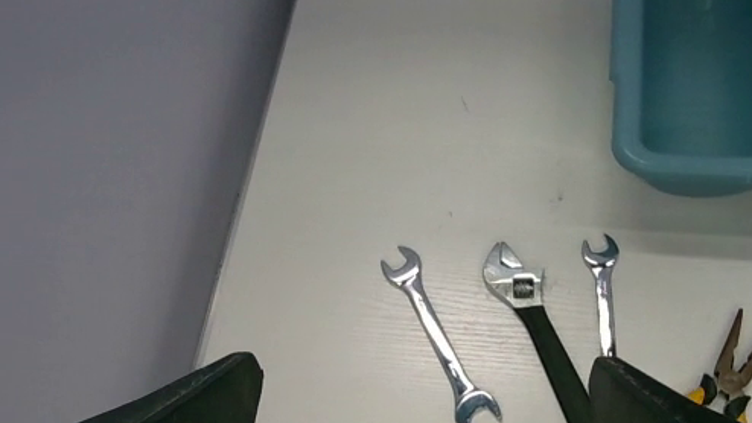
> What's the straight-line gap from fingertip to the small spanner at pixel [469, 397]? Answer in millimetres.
321 millimetres
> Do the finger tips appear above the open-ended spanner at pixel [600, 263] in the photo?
no
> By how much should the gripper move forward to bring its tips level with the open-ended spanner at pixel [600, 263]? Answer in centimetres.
25.1 centimetres
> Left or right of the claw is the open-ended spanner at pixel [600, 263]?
right
